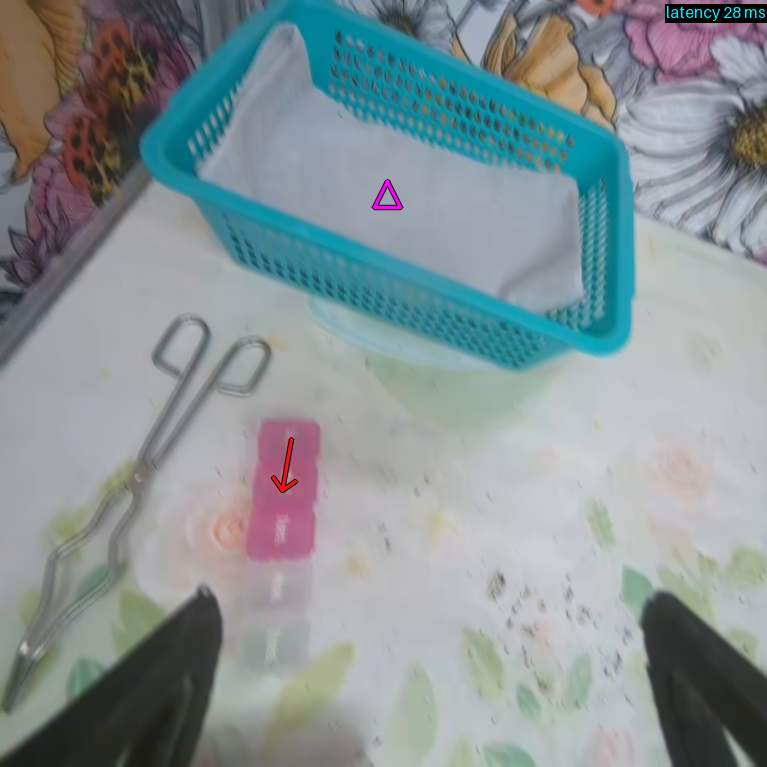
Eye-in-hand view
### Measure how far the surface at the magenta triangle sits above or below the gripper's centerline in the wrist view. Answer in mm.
47 up

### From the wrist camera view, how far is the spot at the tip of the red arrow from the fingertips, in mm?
214

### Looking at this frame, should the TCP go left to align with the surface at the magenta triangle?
yes

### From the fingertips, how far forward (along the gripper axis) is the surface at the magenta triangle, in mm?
359

